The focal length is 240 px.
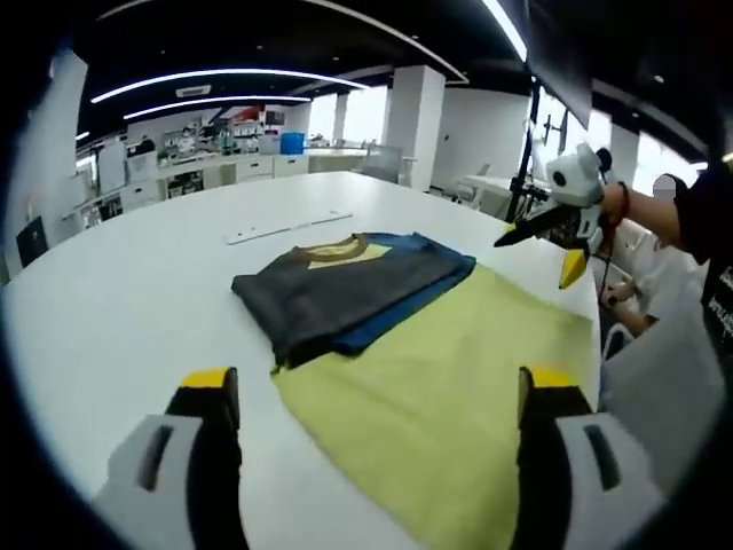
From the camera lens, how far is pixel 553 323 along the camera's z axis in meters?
0.273

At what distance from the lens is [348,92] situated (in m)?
4.976

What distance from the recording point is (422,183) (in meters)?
4.469

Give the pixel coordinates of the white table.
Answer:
[125,285]

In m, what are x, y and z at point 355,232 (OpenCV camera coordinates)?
(-0.041, -0.077, 0.477)

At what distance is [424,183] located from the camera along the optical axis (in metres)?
4.510

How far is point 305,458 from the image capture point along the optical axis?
125mm

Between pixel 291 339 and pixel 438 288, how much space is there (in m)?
0.201

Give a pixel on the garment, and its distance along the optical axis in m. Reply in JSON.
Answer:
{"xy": [447, 366], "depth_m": 0.211}

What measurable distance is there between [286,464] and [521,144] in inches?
197.37

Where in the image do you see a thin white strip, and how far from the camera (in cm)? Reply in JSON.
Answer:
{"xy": [285, 226], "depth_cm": 46.8}

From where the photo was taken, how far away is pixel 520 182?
0.792 metres

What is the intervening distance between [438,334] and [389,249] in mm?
195

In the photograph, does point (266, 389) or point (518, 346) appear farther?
point (518, 346)

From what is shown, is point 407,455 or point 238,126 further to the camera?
point 238,126

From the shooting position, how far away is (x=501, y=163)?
386.3cm

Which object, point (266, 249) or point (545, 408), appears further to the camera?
point (266, 249)

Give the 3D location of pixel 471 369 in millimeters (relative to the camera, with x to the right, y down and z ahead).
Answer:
(92, 95, 207)

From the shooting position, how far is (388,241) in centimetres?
43.9

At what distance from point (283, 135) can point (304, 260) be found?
2.537 m
